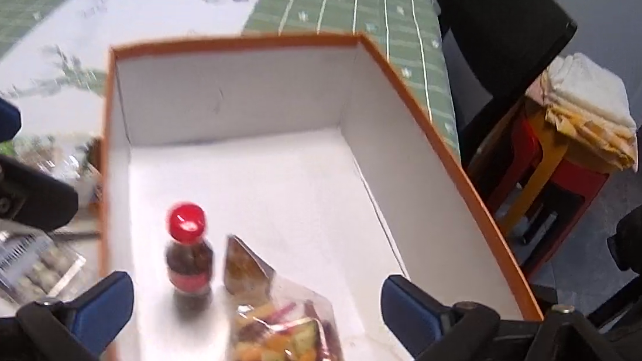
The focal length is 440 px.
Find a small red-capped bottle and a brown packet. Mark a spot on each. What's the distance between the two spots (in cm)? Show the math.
Small red-capped bottle: at (188, 255), depth ≈ 24.7 cm
Brown packet: at (246, 268), depth ≈ 25.2 cm
Gap across the image ≈ 3.4 cm
Depth gap = 25.2 − 24.7 = 0.5 cm
Total distance = √(gap across the image² + depth gap²) = √(3.4² + 0.5²) = 3.4 cm
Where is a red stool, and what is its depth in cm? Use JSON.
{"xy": [559, 185], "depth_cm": 83.9}
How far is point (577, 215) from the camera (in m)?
0.879
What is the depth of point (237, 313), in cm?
24.7
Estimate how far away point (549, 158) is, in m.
0.804
